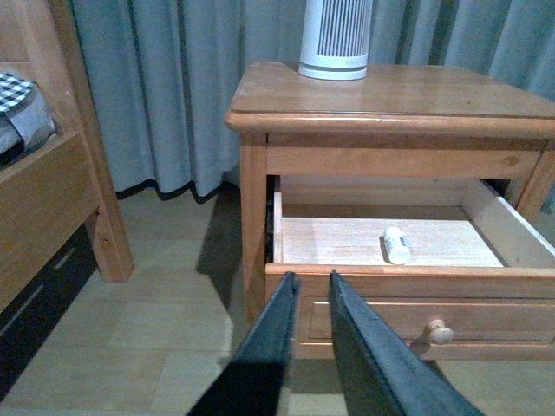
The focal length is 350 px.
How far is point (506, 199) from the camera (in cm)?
50.7
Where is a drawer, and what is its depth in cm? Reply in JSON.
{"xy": [492, 299], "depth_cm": 35.1}
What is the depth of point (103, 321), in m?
0.727
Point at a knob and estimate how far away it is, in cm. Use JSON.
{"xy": [440, 335], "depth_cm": 35.6}
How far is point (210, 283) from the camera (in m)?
0.834
